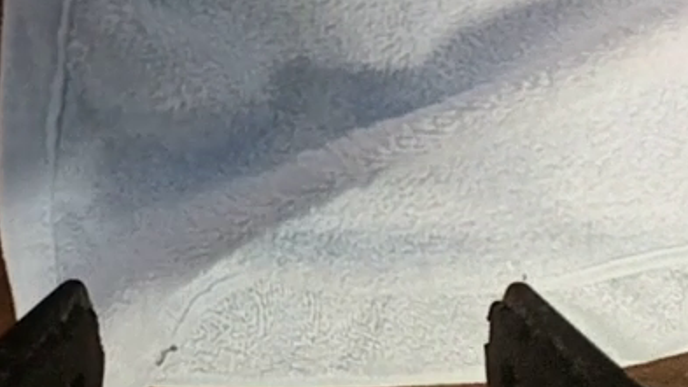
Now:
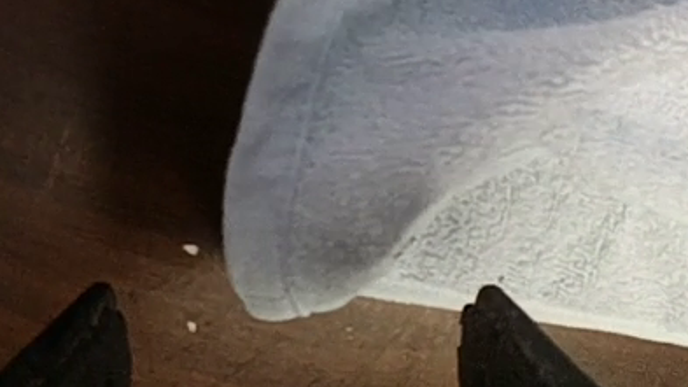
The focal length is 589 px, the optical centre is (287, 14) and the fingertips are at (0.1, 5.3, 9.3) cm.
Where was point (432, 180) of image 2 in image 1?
[150, 311]
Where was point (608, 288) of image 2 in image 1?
[401, 354]
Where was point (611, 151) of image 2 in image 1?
[319, 265]
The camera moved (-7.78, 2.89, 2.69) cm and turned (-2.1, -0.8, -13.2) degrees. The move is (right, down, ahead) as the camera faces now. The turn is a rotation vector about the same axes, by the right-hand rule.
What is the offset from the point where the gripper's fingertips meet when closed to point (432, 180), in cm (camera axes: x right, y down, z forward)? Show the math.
Match in image 1: (150, 311)
Lens distortion: too large to triangulate
Estimated depth ~ 11.1 cm
Right of the camera ~ 2.9 cm
Down from the camera ~ 3.3 cm
From the fingertips = (right, down, depth) - fingertips = (2.9, 3.3, 11.1) - (0.1, 5.3, 9.3) = (2.8, -2.0, 1.8) cm
Between the fingers? no
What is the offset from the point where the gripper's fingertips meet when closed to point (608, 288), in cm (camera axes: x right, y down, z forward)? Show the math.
Match in image 1: (401, 354)
Lens distortion: too large to triangulate
Estimated depth ~ 14.0 cm
Right of the camera ~ 9.2 cm
Down from the camera ~ 7.9 cm
From the fingertips = (right, down, depth) - fingertips = (9.2, 7.9, 14.0) - (0.1, 5.3, 9.3) = (9.1, 2.6, 4.7) cm
Between the fingers? no
